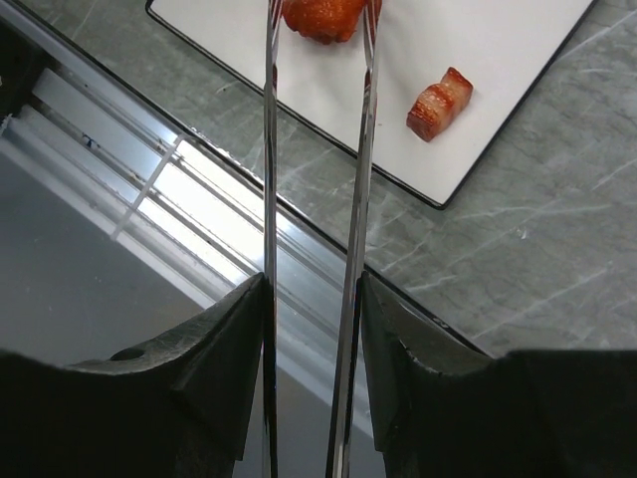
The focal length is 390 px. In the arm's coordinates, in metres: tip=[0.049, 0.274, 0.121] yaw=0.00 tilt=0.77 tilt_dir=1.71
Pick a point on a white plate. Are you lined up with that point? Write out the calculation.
White plate: pixel (498, 41)
Going straight down, the gripper lands at: (344, 245)
Gap right in the image: about 0.090 m
Gap up in the image: about 0.121 m
Image right, in the arm's axes = (cos(yaw), sin(yaw)) = (cos(0.00), sin(0.00)) = (1.000, 0.000)
Image up, in the arm's axes = (-sin(yaw), cos(yaw)) = (0.000, 1.000)
Move = gap right * image right + gap up * image up = 0.090 * (1.000, 0.000) + 0.121 * (0.000, 1.000) = (0.090, 0.121) m
New position = tip + move = (0.049, 0.274) + (0.090, 0.121) = (0.139, 0.395) m
Length of the move = sqrt(0.090^2 + 0.121^2) = 0.151 m
Lined up (within 0.02 m)? 0.151 >= 0.02, so no
